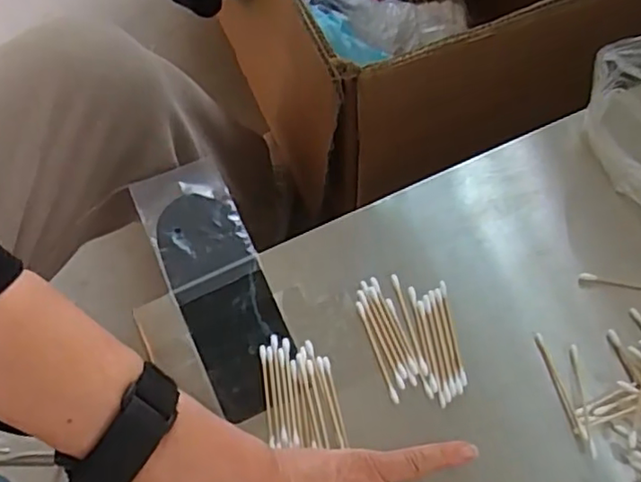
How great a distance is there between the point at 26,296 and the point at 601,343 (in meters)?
0.35

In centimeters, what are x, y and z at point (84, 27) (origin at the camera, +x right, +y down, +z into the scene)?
(-17.6, -15.9, 46.2)

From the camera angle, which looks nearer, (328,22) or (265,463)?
(265,463)

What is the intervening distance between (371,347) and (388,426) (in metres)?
0.05

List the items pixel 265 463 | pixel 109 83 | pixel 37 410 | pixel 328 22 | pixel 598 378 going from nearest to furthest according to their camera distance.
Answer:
pixel 37 410 < pixel 265 463 < pixel 598 378 < pixel 109 83 < pixel 328 22

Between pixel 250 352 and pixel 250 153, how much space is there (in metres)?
0.41

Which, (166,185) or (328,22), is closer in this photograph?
(166,185)

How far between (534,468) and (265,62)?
2.444 feet

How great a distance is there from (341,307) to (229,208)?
11.2 centimetres

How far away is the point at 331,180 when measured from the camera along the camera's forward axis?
689mm

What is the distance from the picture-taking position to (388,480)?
1.193 feet

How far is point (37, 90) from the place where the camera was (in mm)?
446

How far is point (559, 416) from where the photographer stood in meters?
0.40

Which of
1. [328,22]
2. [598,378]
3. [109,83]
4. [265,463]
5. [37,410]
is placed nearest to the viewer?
[37,410]

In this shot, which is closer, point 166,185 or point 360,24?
point 166,185

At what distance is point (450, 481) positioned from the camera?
383 millimetres

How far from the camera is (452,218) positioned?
454mm

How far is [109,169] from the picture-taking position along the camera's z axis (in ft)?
1.56

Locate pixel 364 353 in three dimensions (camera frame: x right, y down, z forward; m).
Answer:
(0.029, 0.076, 0.415)

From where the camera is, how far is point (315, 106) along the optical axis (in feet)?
3.20

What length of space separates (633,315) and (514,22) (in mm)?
297

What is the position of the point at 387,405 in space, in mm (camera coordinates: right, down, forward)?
(44, 107, 404)

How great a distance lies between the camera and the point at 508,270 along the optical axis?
0.44 metres
